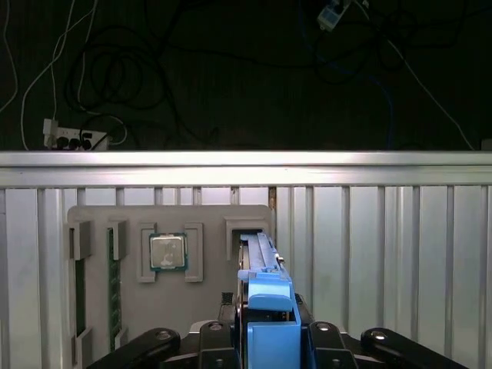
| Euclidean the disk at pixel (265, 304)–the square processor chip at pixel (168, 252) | 19 cm |
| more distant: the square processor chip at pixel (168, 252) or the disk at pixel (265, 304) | the square processor chip |
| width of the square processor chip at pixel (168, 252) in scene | 4 cm |
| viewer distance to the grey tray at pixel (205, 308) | 31 cm |
